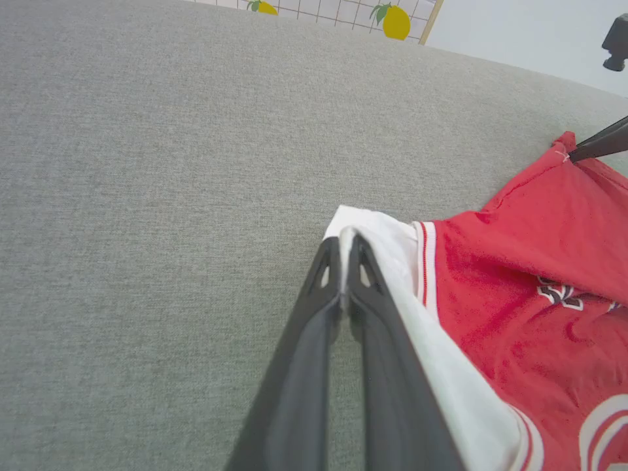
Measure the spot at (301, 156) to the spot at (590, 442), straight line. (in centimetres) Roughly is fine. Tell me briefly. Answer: Around 24 cm.
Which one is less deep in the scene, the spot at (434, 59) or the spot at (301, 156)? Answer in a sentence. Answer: Pretty sure it's the spot at (301, 156).
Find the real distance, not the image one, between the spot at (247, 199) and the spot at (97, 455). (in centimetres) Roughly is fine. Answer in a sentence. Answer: The distance is about 14 cm.
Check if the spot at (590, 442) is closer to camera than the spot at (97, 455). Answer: No
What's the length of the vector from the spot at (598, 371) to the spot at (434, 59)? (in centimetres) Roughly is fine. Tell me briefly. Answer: Roughly 35 cm in a straight line.
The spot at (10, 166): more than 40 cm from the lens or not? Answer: No
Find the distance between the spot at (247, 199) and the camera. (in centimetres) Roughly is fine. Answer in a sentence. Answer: The camera is 20 cm from the spot at (247, 199).
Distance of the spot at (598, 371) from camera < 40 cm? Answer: Yes
